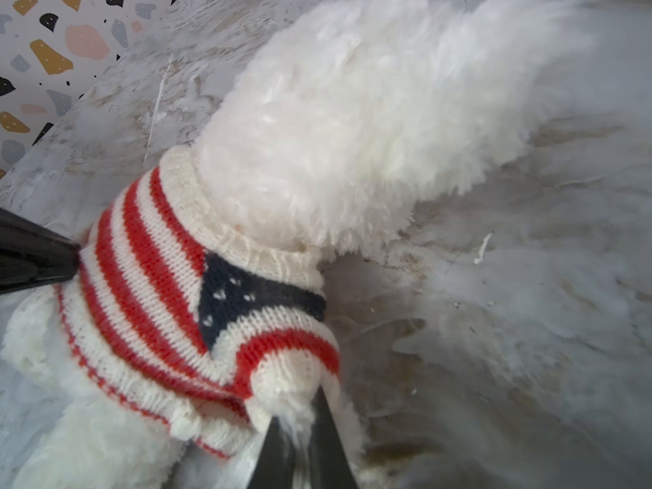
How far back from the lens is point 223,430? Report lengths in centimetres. 10.6
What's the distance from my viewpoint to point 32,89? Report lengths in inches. 17.0
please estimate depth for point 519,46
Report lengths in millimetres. 85
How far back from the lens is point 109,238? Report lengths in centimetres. 10.9
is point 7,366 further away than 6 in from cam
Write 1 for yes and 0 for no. 1
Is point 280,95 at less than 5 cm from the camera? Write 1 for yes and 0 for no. 0
